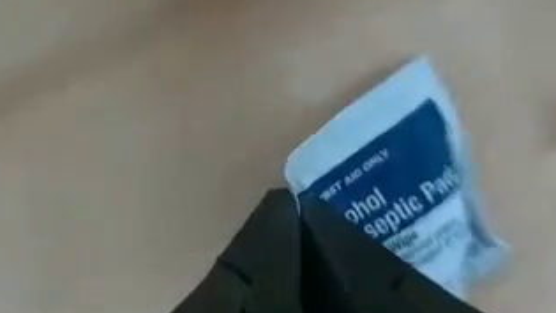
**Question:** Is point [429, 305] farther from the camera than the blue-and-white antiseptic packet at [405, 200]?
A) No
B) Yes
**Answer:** A)

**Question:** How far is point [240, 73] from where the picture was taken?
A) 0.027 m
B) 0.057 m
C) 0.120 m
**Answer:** C)

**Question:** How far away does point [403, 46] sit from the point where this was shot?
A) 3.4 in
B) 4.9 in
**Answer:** B)

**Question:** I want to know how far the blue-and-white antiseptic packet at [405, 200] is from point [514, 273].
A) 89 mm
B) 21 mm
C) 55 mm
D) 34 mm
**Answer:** D)

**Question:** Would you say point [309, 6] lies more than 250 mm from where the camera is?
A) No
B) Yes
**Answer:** A)

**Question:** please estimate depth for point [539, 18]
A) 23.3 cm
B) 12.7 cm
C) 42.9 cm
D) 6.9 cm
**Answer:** B)

